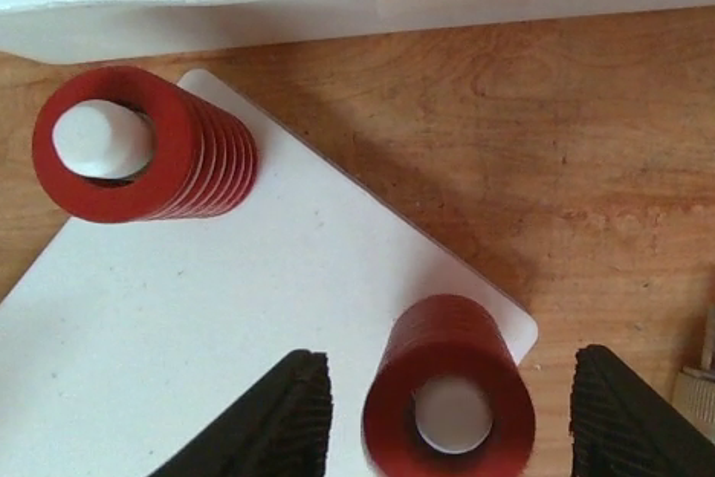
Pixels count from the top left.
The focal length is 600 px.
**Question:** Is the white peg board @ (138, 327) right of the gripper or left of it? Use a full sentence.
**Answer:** The lateral correction needed for the white peg board @ (138, 327) is to the left.

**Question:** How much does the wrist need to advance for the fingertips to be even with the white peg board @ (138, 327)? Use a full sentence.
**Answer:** Ignoring sideways offset, the white peg board @ (138, 327) is ahead of the fingertips along the approach axis by 4.9 cm.

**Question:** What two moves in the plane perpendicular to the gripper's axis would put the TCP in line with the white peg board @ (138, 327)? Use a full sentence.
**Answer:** To line the gripper up with the white peg board @ (138, 327) in its own frame, it should move 8.4 cm left and 3.5 cm down.

